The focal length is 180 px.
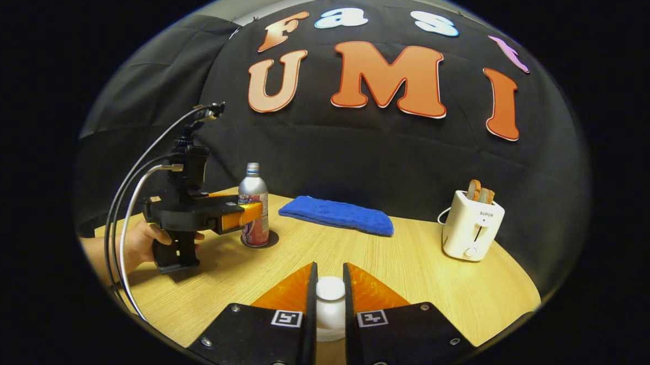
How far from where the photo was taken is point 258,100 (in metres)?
0.635

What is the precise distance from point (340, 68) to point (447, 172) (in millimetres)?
529

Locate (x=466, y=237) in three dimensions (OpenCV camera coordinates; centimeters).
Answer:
(31.7, 13.5, 28.0)

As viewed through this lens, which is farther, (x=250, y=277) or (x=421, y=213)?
(x=421, y=213)

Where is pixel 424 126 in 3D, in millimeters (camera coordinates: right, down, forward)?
(296, -195, 440)

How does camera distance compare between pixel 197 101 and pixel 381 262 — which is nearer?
pixel 381 262

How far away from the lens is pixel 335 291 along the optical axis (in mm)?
101

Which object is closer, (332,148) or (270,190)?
(332,148)

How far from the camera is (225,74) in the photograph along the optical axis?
648mm

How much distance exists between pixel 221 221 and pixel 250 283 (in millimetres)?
137

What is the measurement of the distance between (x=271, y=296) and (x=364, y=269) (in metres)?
0.266

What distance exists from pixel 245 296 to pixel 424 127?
62.6 centimetres

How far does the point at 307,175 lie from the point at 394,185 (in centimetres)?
31.2

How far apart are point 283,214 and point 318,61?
2.106 feet

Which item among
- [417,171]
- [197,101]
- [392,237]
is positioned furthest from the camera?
[197,101]

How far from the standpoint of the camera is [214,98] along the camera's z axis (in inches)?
27.89

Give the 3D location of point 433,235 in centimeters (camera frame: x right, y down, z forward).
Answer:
(33.3, 18.0, 44.0)

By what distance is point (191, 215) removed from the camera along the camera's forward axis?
0.547ft

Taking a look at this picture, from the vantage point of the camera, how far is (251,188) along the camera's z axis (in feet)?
1.027

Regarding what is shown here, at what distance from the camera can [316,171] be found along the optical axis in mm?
631

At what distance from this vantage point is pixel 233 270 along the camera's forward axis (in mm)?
257

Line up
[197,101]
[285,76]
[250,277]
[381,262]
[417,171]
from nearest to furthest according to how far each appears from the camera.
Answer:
[250,277], [381,262], [417,171], [285,76], [197,101]

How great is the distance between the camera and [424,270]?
282mm
